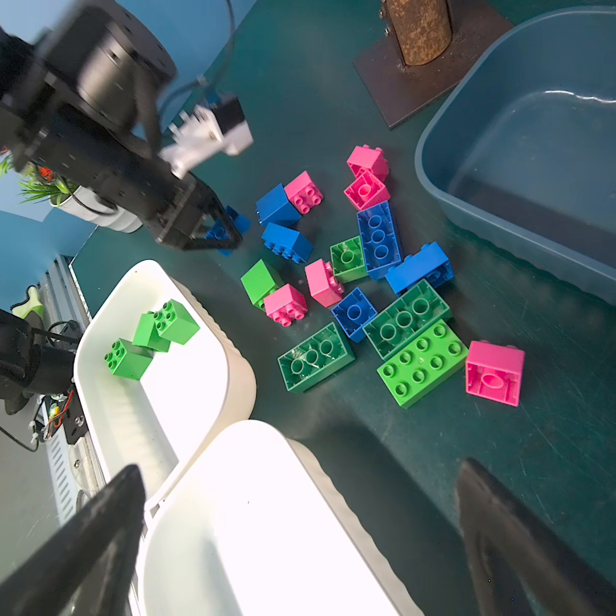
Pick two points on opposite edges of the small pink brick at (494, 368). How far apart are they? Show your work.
Physical size ≈ 3.8 cm
Endpoints: (489, 399), (499, 346)
Size in pixels = sqrt((499 - 489)^2 + (399 - 346)^2) = 54 px
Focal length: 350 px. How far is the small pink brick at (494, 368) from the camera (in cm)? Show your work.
Depth = focal length * physical size / size in pixels = 350 * 3.8 / 54 = 24.6 cm
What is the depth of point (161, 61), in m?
0.242
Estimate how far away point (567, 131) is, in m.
0.280
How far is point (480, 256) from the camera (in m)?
0.285
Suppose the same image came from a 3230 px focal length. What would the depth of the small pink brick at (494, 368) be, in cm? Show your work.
Depth = focal length * physical size / size in pixels = 3230 * 3.8 / 54 = 227.3 cm
